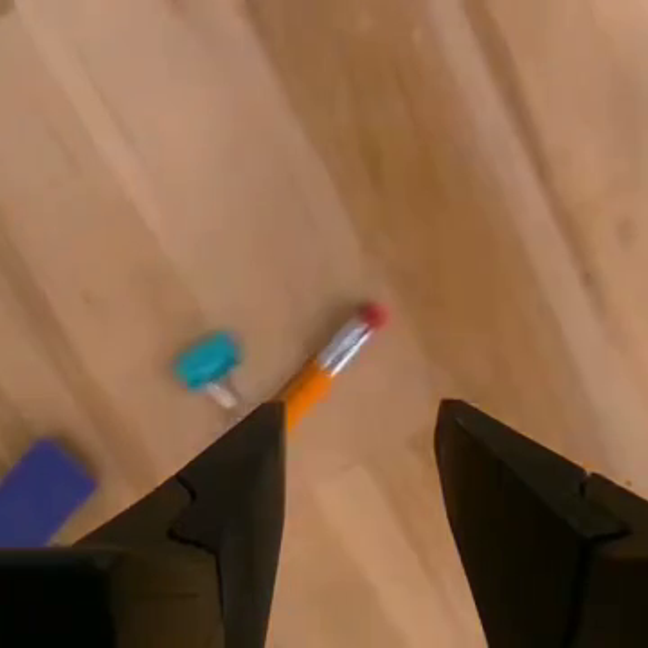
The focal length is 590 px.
Say whether the orange pencil @ (339, 351) is less than 3 cm from the pincer tips. Nope
gripper to the purple block @ (22, 495) move?? left right up down fwd back The move is 8.8 cm to the left, 4.1 cm down and 3.3 cm forward.
